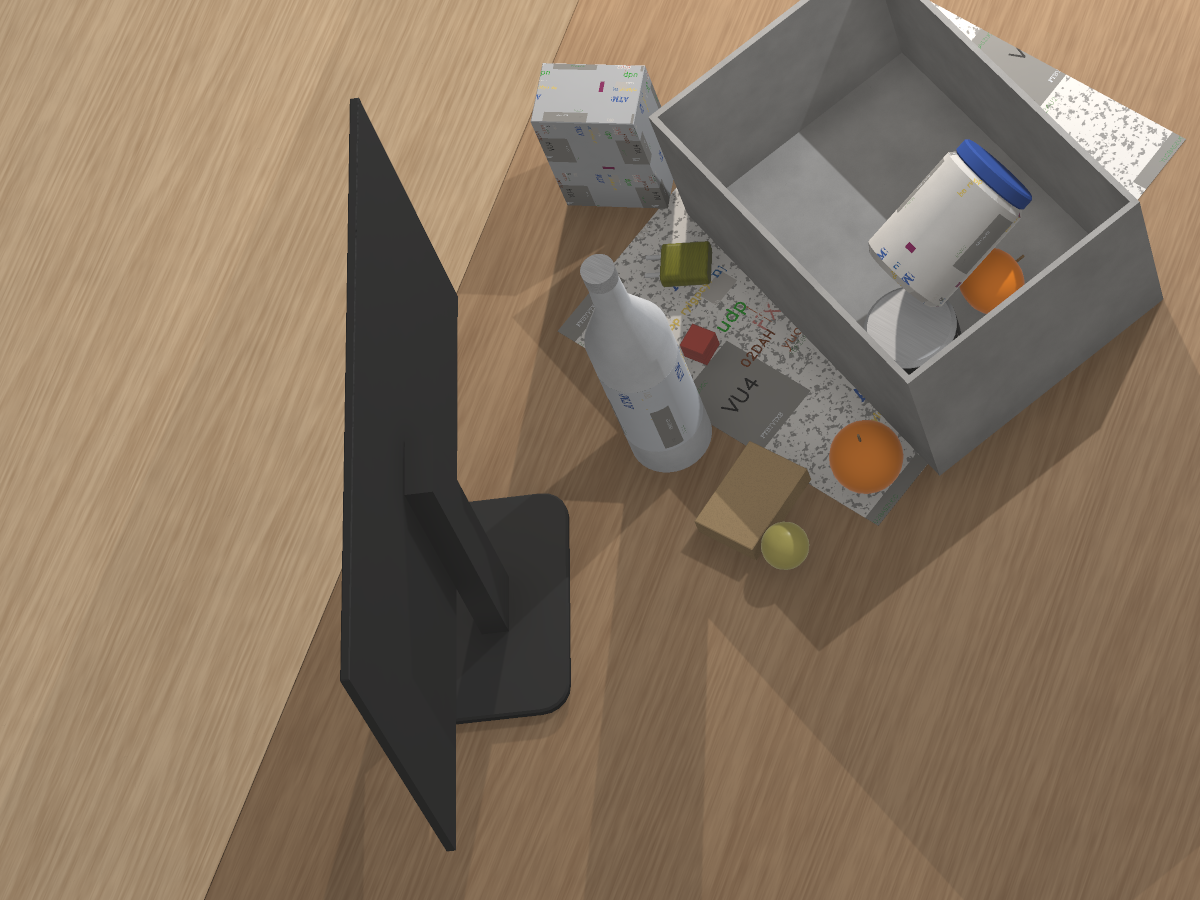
Question: Quick one: depth of the cube at x=699, y=344? A rough figure will do.
Answer: 437cm

Question: how far is it the box at x=601, y=135 to the point at x=543, y=638
A rough figure will do.
Answer: 47cm

Question: The point at x=933, y=332 and the cube at x=699, y=344: distance? A rough figure will do.
Answer: 22cm

Question: Depth reading at the plug at x=684, y=264? A rough figure will do.
Answer: 442cm

